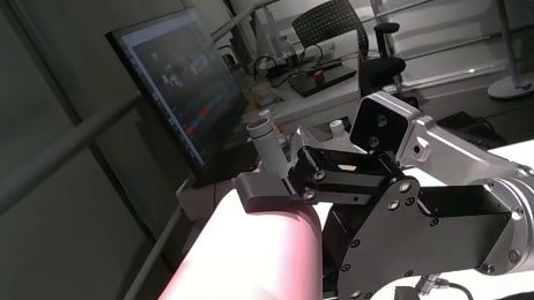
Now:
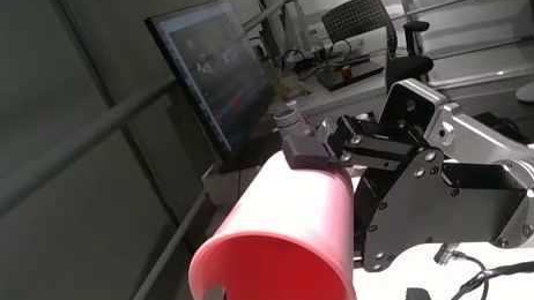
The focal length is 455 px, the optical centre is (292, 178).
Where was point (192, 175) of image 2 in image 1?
[166, 190]
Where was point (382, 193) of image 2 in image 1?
[353, 229]
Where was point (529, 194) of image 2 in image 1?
[514, 216]
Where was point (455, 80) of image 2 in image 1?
[428, 79]
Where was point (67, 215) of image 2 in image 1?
[34, 241]
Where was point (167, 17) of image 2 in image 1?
[129, 31]
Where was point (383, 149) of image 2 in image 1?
[350, 183]
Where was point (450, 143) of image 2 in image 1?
[425, 160]
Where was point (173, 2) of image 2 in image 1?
[139, 14]
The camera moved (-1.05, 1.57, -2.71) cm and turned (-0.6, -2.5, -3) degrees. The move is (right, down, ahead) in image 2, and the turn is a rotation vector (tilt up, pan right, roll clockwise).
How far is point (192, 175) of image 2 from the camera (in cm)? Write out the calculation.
In image 1: (166, 190)
Lens distortion: small
Without the rotation = (166, 190) rotated by (0.6, 2.5, 3) degrees = (187, 179)
Parallax in x = 187 - 192 = -5 px, too small to triangulate
Estimated depth ≈ 175.5 cm
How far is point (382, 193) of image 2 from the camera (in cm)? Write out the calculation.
In image 1: (353, 229)
Lens distortion: small
Without the rotation = (353, 229) rotated by (0.6, 2.5, 3) degrees = (371, 228)
Parallax in y = 228 - 193 = 35 px
Pixels from centre = 228 - 178 = 50 px
Depth = (focal length * move down - pixels from centre * move ahead) / parallax = (455 * 1.57 - 50 * (-2.71)) / 35 = (714.35 - (-135.5)) / 35 = 849.85 / 35 = 24.3 cm
